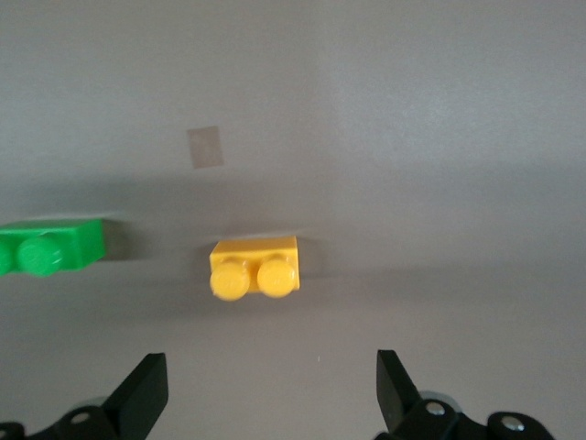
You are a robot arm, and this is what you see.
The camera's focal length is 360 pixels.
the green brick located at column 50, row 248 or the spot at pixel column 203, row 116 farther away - the spot at pixel column 203, row 116
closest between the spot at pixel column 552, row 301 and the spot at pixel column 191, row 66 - the spot at pixel column 191, row 66
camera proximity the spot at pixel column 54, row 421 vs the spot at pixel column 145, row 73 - the spot at pixel column 145, row 73
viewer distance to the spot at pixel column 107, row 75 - 0.26 metres
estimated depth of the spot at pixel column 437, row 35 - 0.26 metres
